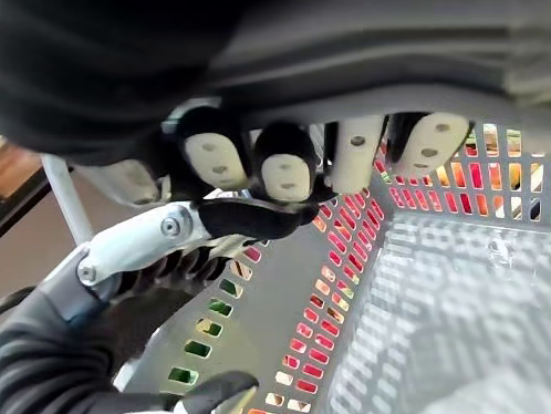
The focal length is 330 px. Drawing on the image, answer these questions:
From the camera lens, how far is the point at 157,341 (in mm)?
209

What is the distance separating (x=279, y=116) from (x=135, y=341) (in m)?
0.17

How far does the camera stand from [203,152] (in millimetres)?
84

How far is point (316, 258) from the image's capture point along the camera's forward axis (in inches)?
11.16

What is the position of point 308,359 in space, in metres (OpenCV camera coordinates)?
(0.027, 0.124, 0.275)

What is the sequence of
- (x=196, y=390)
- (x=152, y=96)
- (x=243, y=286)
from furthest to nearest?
(x=243, y=286) > (x=196, y=390) > (x=152, y=96)

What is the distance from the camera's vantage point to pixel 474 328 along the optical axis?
0.840 ft

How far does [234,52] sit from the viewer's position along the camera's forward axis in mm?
61

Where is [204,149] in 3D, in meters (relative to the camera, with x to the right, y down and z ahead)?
(-0.018, -0.014, 0.083)

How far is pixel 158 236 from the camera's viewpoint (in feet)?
0.50

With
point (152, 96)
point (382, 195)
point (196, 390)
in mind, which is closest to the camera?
point (152, 96)

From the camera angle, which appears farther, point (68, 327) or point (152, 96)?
point (68, 327)

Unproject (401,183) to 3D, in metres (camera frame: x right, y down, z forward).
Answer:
(0.123, -0.023, 0.325)

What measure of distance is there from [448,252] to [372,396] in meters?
0.14

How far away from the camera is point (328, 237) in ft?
0.98

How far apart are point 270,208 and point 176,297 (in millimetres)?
98

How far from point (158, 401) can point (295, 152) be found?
131 mm

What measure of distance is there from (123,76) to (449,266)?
0.996ft

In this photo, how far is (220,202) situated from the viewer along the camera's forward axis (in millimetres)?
146

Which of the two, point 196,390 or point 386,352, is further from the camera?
point 386,352

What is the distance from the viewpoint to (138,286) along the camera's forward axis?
0.565 feet

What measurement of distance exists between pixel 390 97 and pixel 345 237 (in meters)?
0.26

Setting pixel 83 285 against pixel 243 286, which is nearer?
pixel 83 285
